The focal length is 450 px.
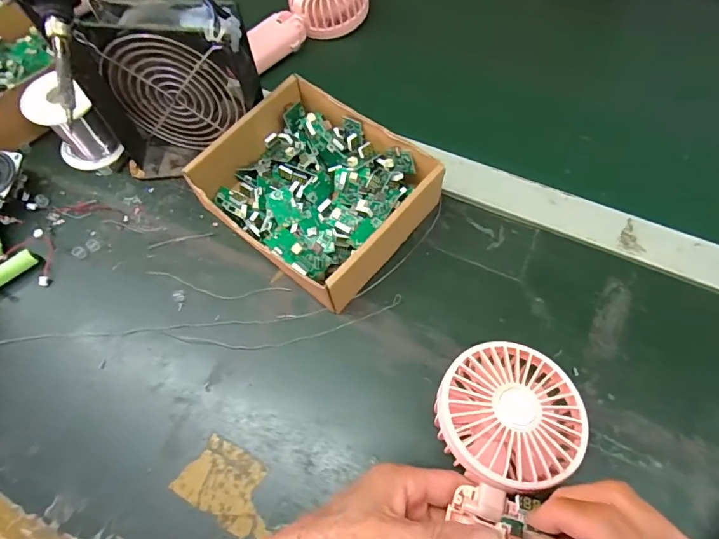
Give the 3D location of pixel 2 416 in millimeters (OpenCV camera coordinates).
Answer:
(-271, 111, 344)

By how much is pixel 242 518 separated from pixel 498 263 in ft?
0.868

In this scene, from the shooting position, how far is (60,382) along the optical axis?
0.348 m

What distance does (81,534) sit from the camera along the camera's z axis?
29.8 centimetres

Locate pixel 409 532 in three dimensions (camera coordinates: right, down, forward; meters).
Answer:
(0.025, 0.132, 0.228)

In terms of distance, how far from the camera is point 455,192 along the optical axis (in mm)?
404

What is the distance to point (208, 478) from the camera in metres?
0.313

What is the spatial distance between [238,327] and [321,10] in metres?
0.350

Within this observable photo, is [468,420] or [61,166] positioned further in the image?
[61,166]

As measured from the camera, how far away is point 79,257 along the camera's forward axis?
1.283 feet

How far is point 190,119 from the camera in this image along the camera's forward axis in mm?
402

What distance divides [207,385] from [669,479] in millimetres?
324

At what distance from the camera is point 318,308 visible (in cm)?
36.0

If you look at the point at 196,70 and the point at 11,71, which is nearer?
the point at 196,70

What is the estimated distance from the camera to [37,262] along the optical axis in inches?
15.39

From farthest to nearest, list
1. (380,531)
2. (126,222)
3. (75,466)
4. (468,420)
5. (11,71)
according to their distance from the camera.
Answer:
(11,71)
(126,222)
(75,466)
(468,420)
(380,531)

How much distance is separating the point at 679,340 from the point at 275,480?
1.016ft

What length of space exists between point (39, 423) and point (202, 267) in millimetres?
163

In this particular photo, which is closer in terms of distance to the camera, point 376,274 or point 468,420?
point 468,420

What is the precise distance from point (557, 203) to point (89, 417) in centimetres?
40.6

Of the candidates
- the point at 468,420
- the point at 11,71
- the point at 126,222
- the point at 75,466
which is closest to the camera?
the point at 468,420

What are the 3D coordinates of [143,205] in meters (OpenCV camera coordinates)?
(-0.196, -0.058, 0.412)

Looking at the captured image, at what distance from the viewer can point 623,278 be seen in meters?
0.356
